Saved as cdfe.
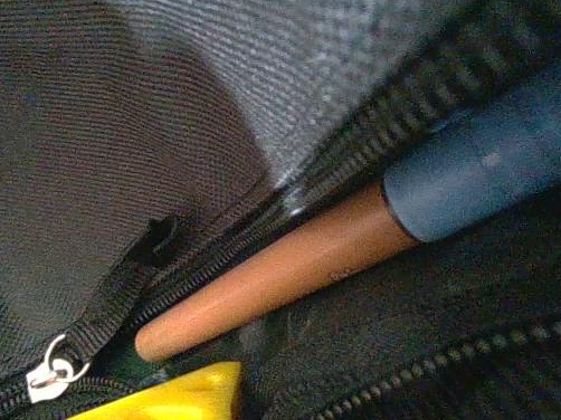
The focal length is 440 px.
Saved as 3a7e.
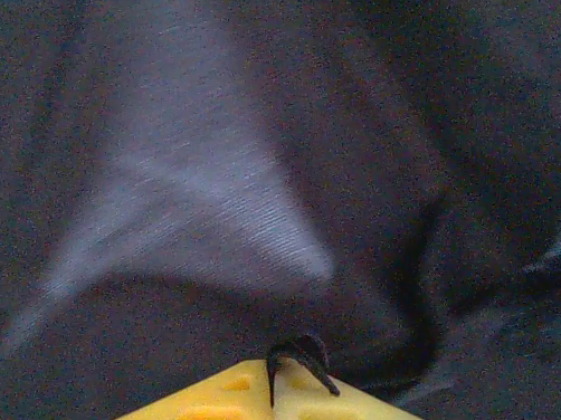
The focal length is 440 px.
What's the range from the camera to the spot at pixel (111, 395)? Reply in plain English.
The spot at pixel (111, 395) has a depth from the camera of 13.6 cm.

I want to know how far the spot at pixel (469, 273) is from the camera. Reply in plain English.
From the look of it, the spot at pixel (469, 273) is 13.7 cm from the camera.

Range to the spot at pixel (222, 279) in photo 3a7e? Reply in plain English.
The picture puts the spot at pixel (222, 279) in photo 3a7e at a depth of 13.8 cm.

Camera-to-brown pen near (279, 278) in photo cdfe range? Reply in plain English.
The distance from the camera to the brown pen near (279, 278) in photo cdfe is 8.0 cm.

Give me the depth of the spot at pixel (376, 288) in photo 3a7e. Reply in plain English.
The picture puts the spot at pixel (376, 288) in photo 3a7e at a depth of 13.5 cm.

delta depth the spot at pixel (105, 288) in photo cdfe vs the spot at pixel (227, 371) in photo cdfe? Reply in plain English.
The spot at pixel (105, 288) in photo cdfe is more remote from the camera than the spot at pixel (227, 371) in photo cdfe by 2.7 cm.

